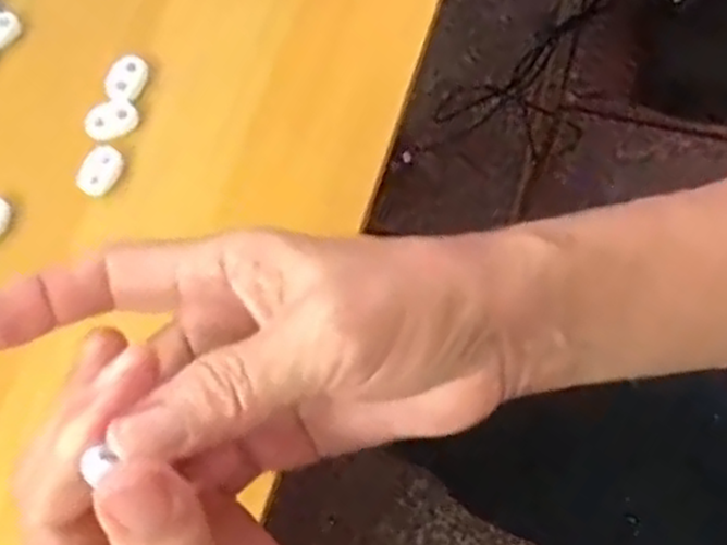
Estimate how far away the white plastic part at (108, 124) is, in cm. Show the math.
Endpoints: (84, 121), (139, 121)
True size ≈ 2.5 cm
Size in pixels = 139 - 84 = 55 px
Focal length ≈ 840 px
Distance from the camera = focal length · true size / size in pixels = 840 · 2.5 / 55 = 38.2 cm
